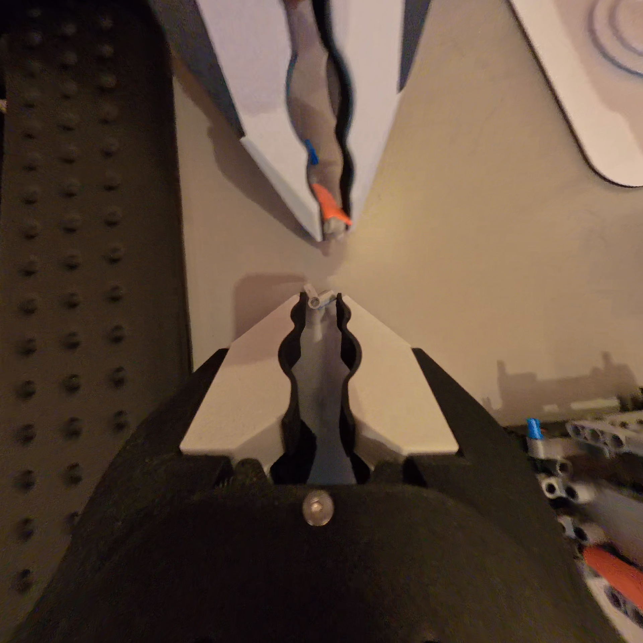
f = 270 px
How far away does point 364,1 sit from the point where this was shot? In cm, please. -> 8.7 cm
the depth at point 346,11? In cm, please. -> 8.8 cm
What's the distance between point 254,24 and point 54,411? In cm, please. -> 18.5 cm
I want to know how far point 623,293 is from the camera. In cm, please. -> 17.1 cm
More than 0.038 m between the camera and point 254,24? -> Yes
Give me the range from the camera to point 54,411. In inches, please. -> 5.3 in
